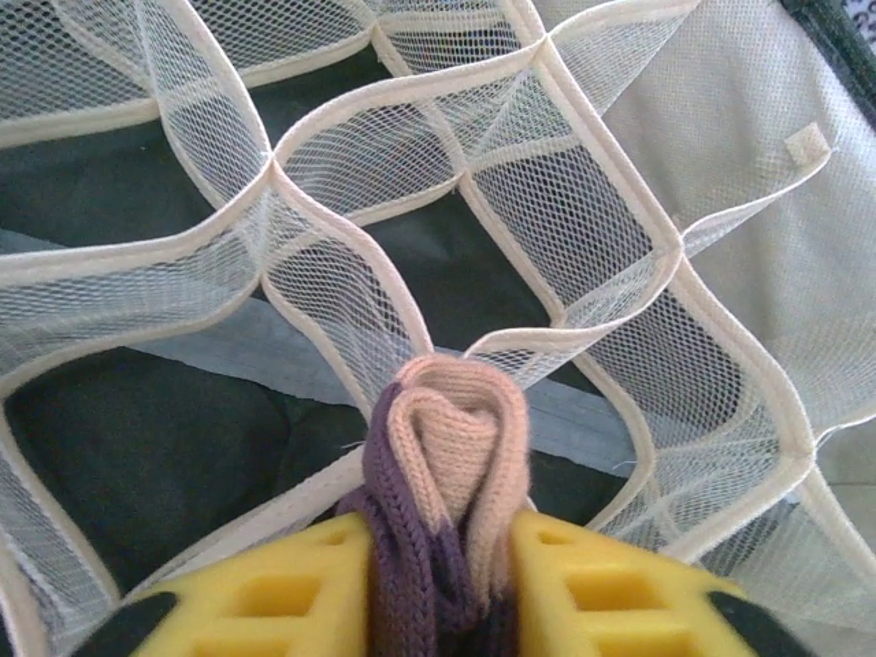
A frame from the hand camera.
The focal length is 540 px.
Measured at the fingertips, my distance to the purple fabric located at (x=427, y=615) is 0.8 in.
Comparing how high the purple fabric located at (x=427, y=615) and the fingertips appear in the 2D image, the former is lower.
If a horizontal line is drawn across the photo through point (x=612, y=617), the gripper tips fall above it.
